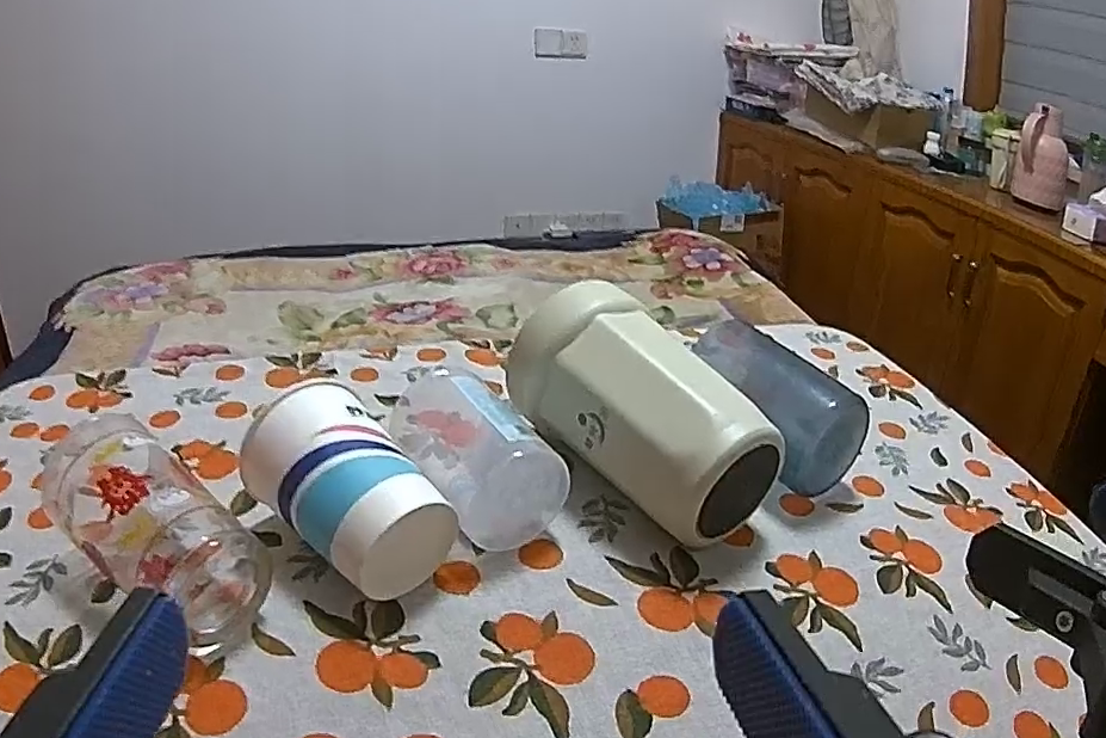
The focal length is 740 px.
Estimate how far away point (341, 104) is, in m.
2.047
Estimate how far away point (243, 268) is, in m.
1.387
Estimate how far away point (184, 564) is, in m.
0.258
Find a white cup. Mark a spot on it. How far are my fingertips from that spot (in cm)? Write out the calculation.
Where the fingertips would meet: pixel (453, 589), depth ≈ 13.1 cm
White cup: pixel (316, 459), depth ≈ 29.9 cm
Ahead = object depth - fingertip depth = 29.9 - 13.1 = 16.8 cm
Right of the fingertips ≈ -5.7 cm
Down from the fingertips ≈ -0.9 cm
Distance = sqrt(ahead^2 + right^2 + down^2) = sqrt(16.8^2 + (-5.7)^2 + (-0.9)^2) = 17.8 cm
